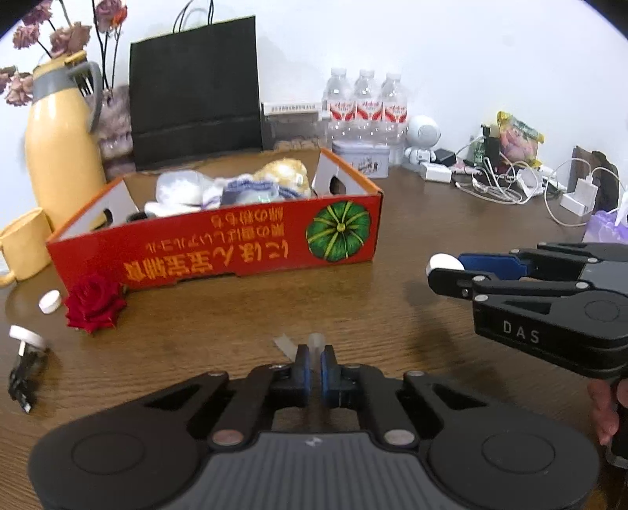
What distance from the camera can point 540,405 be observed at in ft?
0.467

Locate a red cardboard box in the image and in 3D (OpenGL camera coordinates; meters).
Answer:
(220,255), at (-0.081, 0.024, -0.242)

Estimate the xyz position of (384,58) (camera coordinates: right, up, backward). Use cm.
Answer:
(15.6, 50.4, -49.5)

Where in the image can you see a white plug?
[24,353]

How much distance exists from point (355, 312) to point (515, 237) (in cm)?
29.9

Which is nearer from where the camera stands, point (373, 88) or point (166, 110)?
point (166, 110)

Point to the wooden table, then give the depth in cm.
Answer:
(393, 314), 22.2 cm

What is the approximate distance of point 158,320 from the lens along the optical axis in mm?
214

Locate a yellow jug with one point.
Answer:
[63, 157]

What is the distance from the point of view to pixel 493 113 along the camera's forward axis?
1.920 ft

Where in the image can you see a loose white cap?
(50, 301)

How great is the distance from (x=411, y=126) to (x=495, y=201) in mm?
250

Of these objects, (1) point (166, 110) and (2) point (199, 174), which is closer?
(2) point (199, 174)

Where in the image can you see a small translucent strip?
(316, 340)

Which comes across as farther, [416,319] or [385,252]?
[385,252]

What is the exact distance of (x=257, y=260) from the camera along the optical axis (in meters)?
0.254

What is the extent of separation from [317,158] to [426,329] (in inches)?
12.68

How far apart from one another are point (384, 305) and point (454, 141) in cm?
63.7

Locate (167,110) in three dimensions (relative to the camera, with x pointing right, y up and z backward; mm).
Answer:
(-271, 316, -415)

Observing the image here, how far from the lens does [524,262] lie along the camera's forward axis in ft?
0.521

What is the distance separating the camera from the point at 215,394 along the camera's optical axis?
3.23 inches

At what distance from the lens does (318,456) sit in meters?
0.054

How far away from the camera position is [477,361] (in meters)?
0.179
